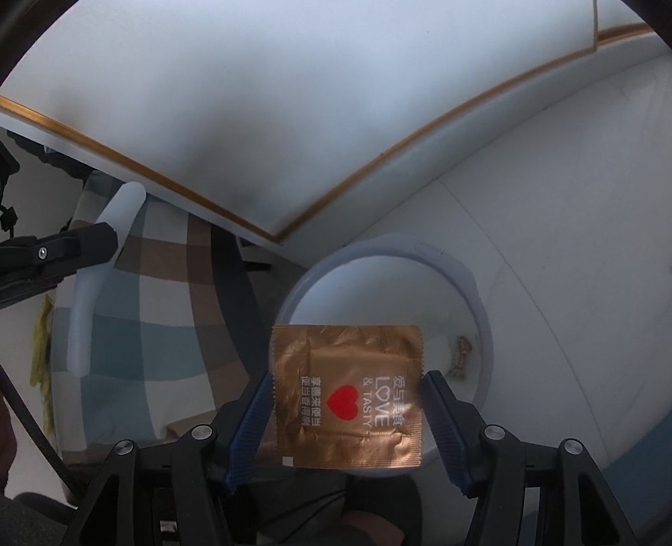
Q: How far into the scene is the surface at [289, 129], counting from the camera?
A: About 0.292 meters.
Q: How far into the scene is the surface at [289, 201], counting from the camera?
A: About 0.387 meters.
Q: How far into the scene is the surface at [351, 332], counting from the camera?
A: About 0.116 meters.
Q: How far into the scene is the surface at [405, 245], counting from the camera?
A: About 0.219 meters.
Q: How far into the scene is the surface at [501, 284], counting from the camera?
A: About 0.369 meters.
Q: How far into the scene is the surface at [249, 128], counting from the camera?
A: About 0.270 meters.
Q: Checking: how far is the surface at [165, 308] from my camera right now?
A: About 0.247 meters.
